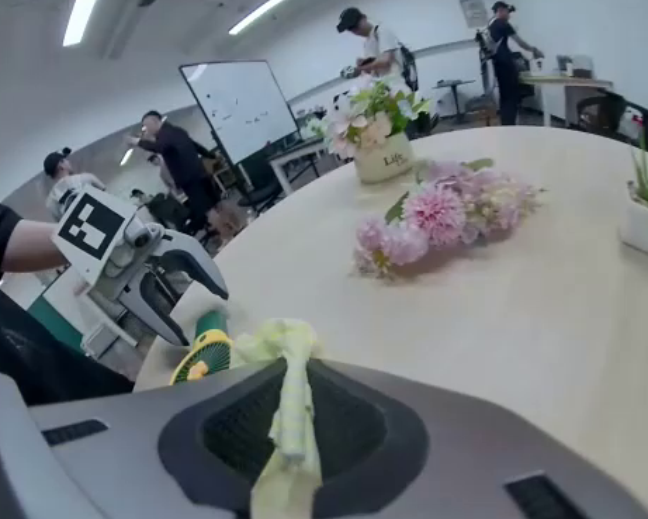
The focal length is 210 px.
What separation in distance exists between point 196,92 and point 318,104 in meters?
3.422

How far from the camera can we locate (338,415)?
0.077 metres

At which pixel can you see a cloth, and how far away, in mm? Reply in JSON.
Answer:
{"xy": [294, 402], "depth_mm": 90}

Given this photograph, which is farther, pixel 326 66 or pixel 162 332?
pixel 326 66

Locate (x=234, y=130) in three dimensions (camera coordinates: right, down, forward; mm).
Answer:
(-754, -1124, 1548)

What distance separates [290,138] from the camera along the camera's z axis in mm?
2254

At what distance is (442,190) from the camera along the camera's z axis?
6.98 inches

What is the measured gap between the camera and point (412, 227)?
18.6 centimetres

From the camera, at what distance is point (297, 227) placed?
39.8 cm

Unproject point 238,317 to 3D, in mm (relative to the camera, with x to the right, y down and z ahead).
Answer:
(-108, 74, 251)

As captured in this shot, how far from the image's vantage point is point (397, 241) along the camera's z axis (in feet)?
0.620

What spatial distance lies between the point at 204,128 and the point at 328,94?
3202 millimetres

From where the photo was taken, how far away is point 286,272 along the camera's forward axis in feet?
0.958

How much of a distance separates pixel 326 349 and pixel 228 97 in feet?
7.040

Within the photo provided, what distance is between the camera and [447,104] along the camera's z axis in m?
3.341

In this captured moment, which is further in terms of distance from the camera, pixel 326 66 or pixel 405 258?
pixel 326 66

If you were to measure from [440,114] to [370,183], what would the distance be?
15.365 feet
